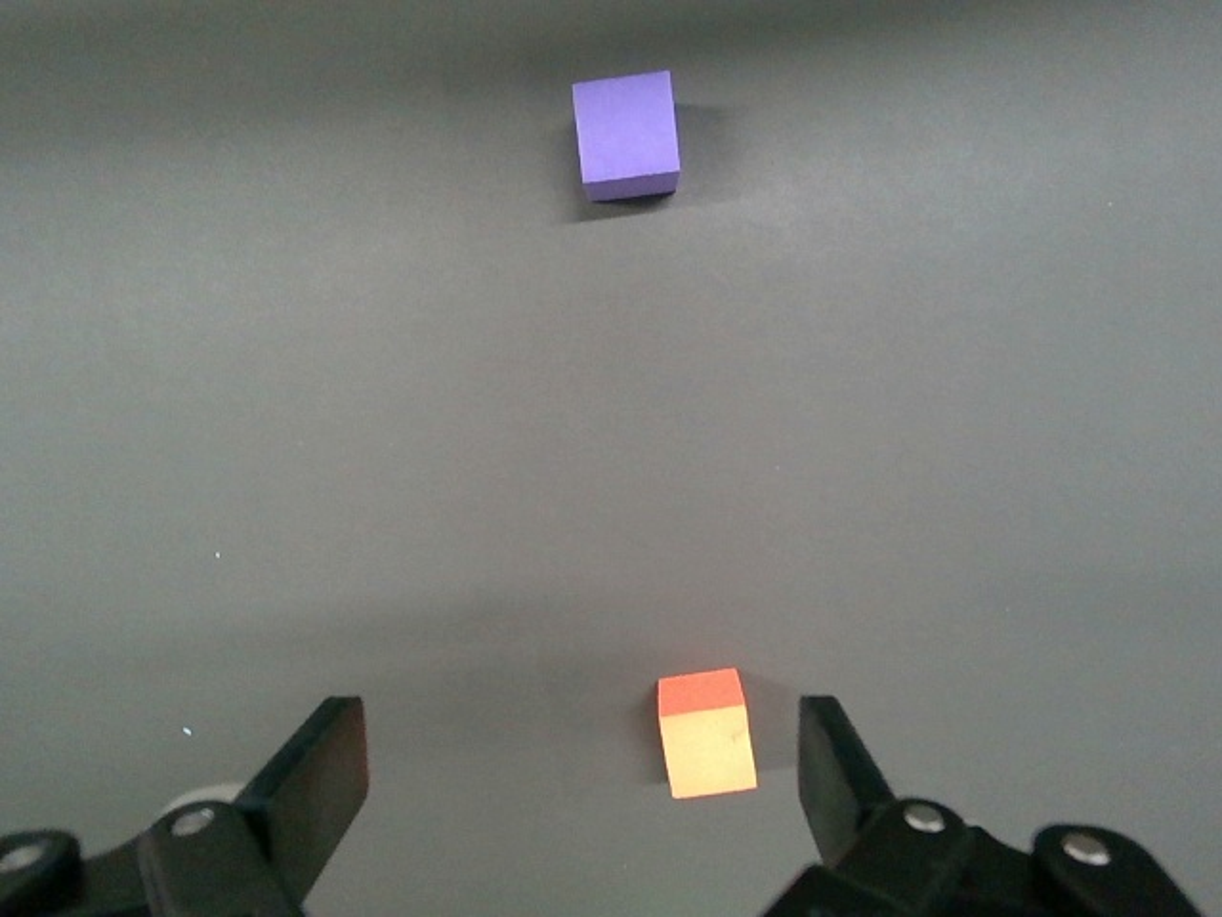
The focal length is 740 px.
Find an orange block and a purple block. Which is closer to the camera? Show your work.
Orange block: pixel (701, 707), depth ≈ 51.4 cm
Purple block: pixel (625, 113), depth ≈ 45.5 cm
Compare the depths: 45.5 < 51.4
Closer to the camera: purple block
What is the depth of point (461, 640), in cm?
57.0
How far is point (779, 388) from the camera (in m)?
0.530
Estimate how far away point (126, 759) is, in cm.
60.1
